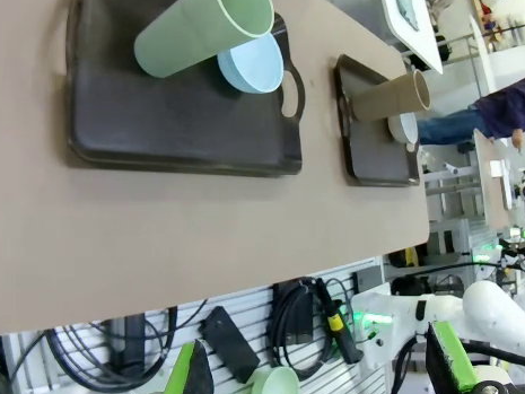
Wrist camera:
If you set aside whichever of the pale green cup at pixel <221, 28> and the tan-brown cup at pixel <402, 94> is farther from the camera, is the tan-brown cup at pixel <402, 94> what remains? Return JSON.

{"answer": "no"}

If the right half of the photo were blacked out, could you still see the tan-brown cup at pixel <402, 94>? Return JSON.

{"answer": "no"}

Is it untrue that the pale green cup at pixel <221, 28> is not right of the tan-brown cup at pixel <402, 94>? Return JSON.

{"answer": "no"}

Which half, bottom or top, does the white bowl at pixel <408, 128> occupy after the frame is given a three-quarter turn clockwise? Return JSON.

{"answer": "top"}

